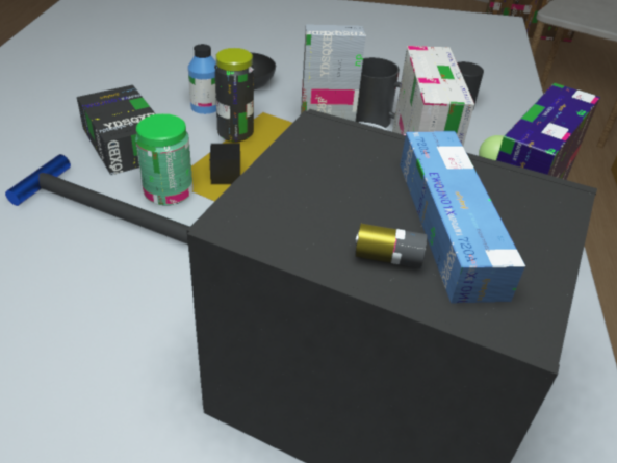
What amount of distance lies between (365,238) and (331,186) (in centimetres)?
9.9

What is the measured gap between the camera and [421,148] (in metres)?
0.535

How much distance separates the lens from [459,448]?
494 millimetres

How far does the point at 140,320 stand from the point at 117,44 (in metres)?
0.809

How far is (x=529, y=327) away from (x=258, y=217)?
0.221 m

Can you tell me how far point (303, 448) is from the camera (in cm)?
60.1

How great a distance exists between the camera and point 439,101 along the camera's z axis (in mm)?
751

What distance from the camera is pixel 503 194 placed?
0.553 meters

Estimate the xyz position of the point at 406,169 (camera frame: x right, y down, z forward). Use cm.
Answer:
(8.7, -5.6, 55.6)

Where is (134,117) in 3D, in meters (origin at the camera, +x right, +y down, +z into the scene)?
(-0.279, -0.184, 0.979)

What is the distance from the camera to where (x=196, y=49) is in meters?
1.060

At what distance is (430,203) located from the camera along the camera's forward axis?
0.490 metres

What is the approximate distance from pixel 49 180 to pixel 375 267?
623 millimetres

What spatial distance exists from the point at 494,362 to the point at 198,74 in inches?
31.79

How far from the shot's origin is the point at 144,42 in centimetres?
134.1

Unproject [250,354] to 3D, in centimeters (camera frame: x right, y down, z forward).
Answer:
(-5.2, 10.9, 54.7)

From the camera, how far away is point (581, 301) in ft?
2.672
